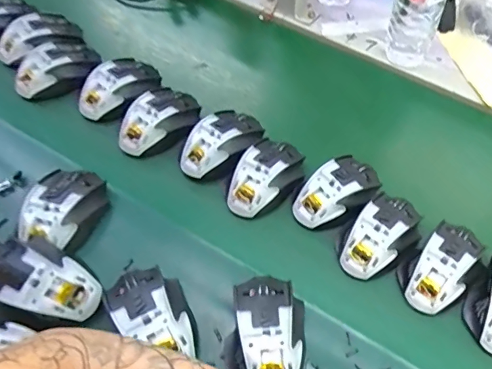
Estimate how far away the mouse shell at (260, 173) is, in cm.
54.8
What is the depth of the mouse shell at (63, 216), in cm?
49.4
